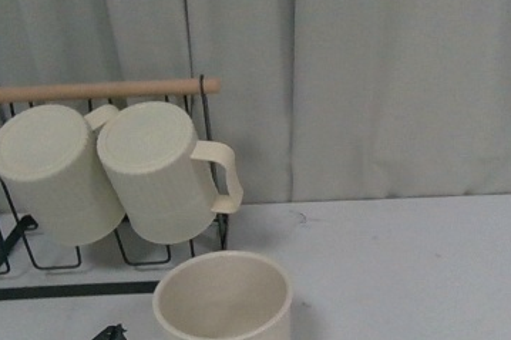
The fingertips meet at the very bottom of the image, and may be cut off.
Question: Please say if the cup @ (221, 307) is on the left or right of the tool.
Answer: left

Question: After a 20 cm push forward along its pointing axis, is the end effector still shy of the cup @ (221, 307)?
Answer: Yes.

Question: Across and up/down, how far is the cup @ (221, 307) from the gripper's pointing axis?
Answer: Left by 6.3 cm, then down by 23.0 cm.

